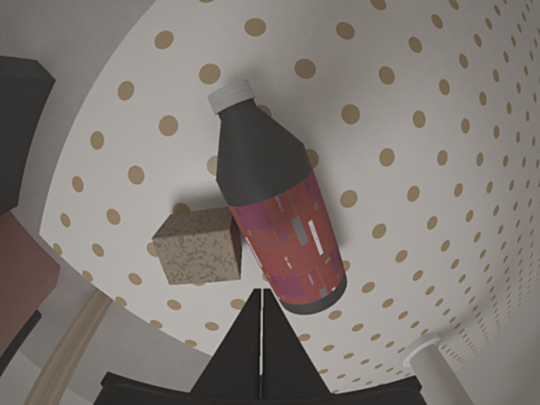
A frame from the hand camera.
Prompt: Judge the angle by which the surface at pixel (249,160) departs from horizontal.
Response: 30°

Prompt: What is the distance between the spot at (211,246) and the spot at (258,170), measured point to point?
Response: 7.0 centimeters

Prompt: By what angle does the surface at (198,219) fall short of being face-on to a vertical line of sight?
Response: 90°

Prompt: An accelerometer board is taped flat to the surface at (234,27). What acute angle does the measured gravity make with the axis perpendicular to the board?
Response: 0°

